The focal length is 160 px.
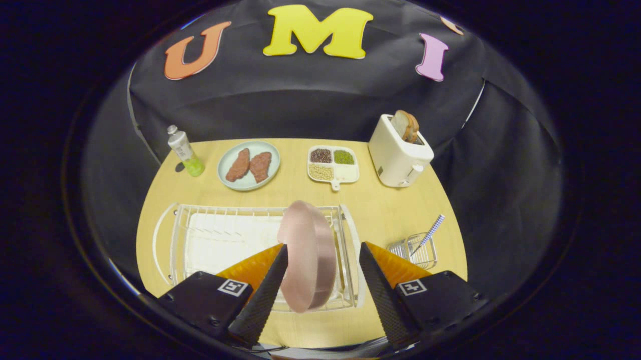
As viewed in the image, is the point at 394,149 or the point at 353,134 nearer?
the point at 394,149

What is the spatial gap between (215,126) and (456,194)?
1372 mm

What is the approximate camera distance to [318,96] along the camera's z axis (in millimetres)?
540

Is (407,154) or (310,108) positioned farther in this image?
(310,108)

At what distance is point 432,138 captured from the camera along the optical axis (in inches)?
29.87

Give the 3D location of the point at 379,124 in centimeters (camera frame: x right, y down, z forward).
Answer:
(18.7, -23.5, 50.1)

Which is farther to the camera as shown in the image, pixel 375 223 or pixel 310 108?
pixel 310 108

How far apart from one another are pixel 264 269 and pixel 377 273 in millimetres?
80

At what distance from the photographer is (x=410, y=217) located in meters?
0.450

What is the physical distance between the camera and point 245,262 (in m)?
0.097

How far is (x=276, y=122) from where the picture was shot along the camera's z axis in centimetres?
62.2

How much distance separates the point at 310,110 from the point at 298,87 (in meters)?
0.125

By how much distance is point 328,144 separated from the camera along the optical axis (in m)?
0.632

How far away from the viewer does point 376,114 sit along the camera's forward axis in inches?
24.56

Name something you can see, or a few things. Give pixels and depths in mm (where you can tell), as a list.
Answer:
- pink plate (305, 255)
- wooden table (380, 210): 456 mm
- white wire dish rack (220, 235)
- spoon (429, 233): 269 mm
- bottle (186, 149)
- small wire basket (414, 250)

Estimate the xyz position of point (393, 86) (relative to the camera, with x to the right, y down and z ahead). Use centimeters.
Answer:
(28.2, -46.4, 50.0)

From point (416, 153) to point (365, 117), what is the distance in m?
0.354

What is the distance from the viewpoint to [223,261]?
281mm
